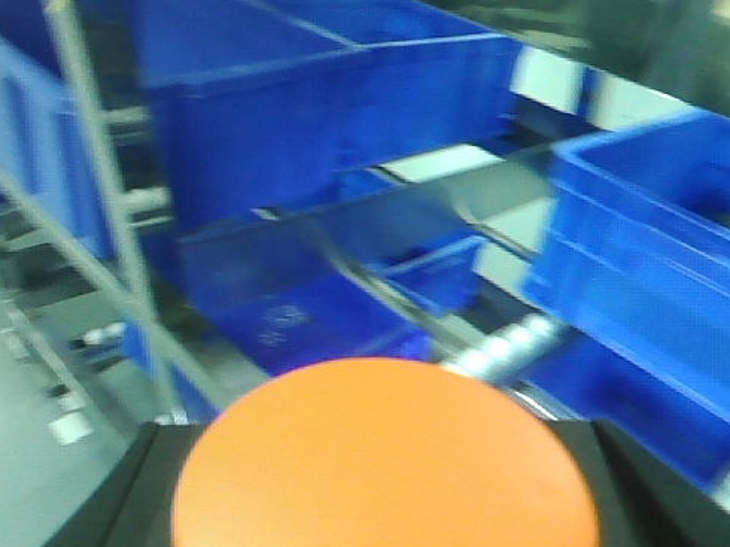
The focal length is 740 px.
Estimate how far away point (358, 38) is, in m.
1.258
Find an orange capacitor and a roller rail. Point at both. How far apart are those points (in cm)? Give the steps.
Orange capacitor: at (386, 510), depth ~ 8.1 cm
Roller rail: at (511, 346), depth ~ 72.0 cm
Gap in the image plane ~ 13.3 cm
Depth gap = 72.0 - 8.1 = 63.9 cm
Straight-line distance = sqrt(gap in the image plane**2 + depth gap**2) = sqrt(13.3**2 + 63.9**2) = 65.3 cm
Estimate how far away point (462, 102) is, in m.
1.072
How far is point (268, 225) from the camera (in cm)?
75.2
